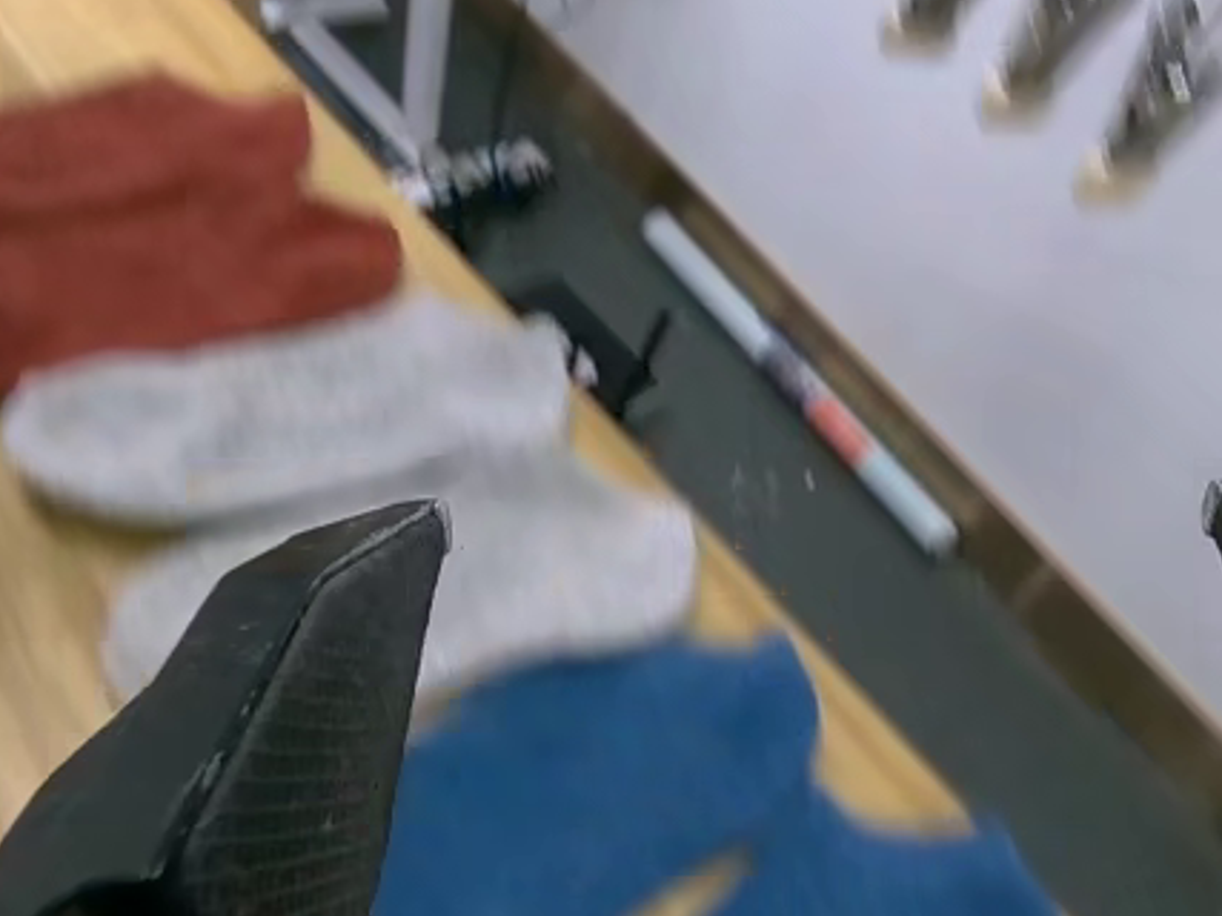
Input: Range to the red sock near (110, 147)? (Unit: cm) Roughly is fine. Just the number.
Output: 50
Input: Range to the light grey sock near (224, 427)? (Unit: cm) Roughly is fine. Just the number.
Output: 40
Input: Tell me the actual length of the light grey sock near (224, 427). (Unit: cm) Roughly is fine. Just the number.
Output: 20
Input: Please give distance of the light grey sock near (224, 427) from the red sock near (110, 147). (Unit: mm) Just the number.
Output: 188
